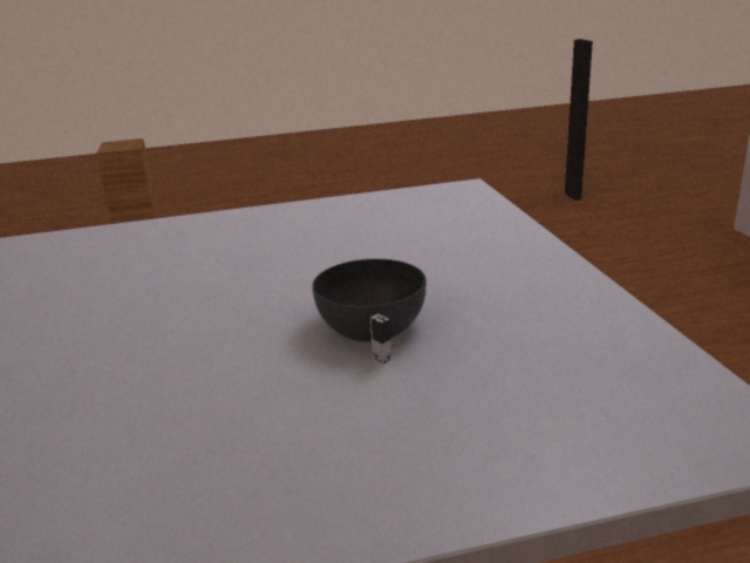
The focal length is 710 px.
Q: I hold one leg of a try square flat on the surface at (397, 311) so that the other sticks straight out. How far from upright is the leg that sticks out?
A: 85 deg.
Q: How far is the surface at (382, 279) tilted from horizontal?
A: 72 deg.
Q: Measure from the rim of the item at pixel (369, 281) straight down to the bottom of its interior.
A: 2.1 inches.
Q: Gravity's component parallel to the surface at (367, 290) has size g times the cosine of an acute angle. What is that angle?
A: 31 deg.
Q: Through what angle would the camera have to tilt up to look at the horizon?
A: 25 deg.
